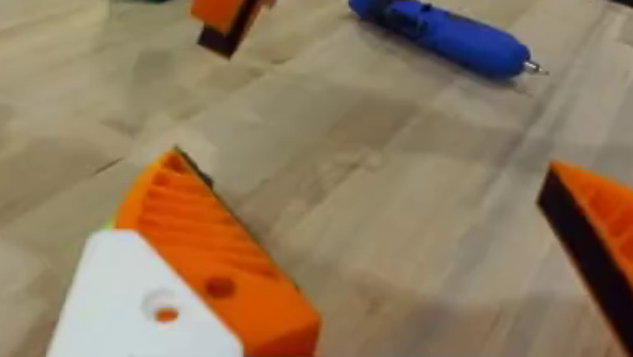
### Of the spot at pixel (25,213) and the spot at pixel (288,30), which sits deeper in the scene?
The spot at pixel (288,30).

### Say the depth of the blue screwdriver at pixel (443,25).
62.4 centimetres.

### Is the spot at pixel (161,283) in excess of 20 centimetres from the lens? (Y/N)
N.

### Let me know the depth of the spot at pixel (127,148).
44.8 centimetres.

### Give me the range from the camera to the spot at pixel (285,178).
45.3 centimetres.

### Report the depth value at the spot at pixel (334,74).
58.6 centimetres.

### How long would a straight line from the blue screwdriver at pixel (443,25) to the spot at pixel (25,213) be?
44.2 centimetres.

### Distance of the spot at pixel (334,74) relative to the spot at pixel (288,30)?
9.5 centimetres.

